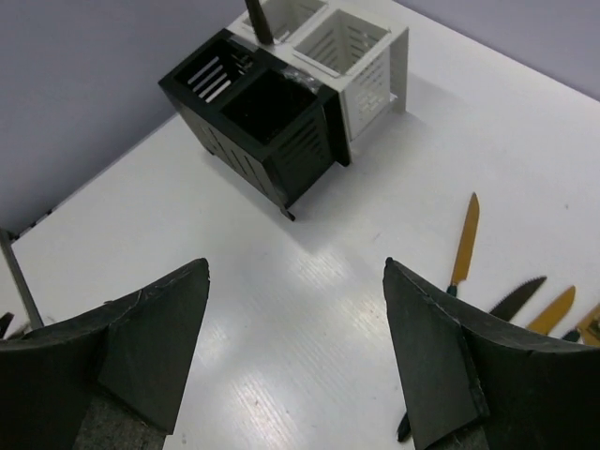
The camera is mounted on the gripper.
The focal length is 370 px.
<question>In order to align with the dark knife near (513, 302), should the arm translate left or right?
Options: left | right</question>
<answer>right</answer>
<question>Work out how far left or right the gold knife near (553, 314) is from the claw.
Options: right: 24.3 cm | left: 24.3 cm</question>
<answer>right: 24.3 cm</answer>
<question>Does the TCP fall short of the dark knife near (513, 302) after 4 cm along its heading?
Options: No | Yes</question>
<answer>Yes</answer>
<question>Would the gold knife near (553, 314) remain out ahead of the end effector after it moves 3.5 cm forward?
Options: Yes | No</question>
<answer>Yes</answer>
